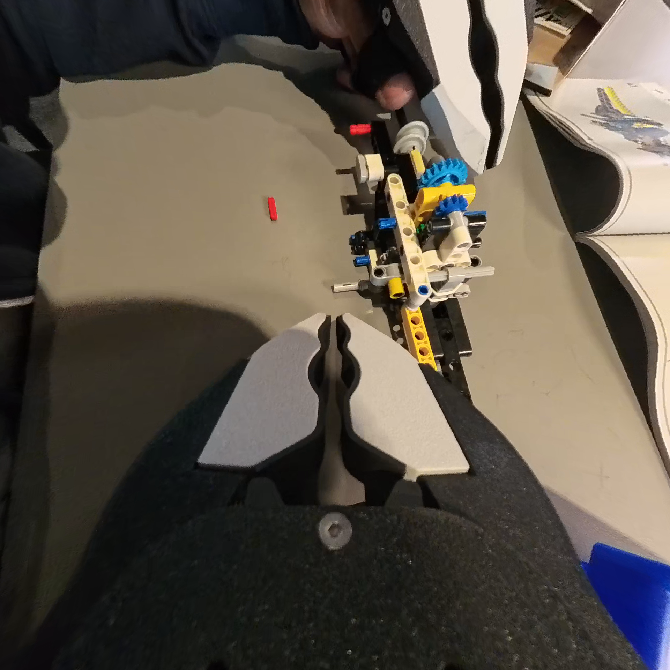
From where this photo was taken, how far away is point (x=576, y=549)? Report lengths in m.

0.133

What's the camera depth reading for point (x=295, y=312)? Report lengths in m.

0.161

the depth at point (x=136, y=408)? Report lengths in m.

0.139

